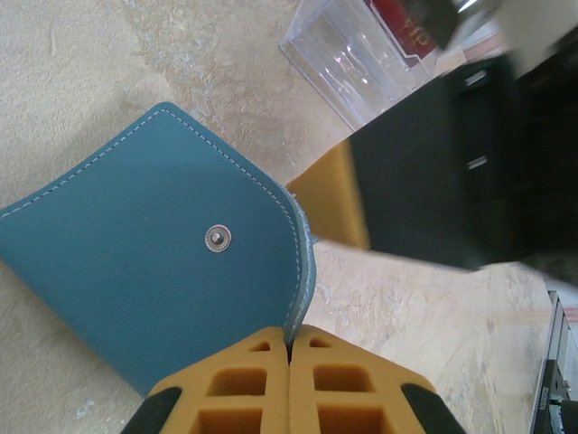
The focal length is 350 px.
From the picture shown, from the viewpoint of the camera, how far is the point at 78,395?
0.360 feet

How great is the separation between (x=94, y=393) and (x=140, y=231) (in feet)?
0.182

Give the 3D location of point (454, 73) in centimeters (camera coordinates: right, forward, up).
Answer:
(5.2, 10.7, 4.3)

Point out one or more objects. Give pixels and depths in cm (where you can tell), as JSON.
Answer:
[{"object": "clear case", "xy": [349, 59]}, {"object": "metal snap", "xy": [218, 238], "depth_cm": 10.9}, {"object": "red card", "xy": [405, 22]}]

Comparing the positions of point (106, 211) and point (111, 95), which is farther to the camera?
point (111, 95)

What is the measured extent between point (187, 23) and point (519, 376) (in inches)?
19.08

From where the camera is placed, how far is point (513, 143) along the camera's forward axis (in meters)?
0.102

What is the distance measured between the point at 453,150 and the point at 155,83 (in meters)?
0.128

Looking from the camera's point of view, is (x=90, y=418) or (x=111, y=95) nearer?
(x=90, y=418)

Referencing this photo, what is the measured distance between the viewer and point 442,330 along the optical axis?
0.296 meters

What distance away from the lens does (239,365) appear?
2.84 inches

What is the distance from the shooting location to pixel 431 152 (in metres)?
0.103

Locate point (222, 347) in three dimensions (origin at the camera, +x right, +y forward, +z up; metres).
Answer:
(-0.018, 0.101, -0.038)

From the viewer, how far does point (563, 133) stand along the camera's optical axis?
85 millimetres

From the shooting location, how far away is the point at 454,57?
550 mm

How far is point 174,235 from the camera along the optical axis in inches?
4.31

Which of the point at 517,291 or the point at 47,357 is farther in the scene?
the point at 517,291
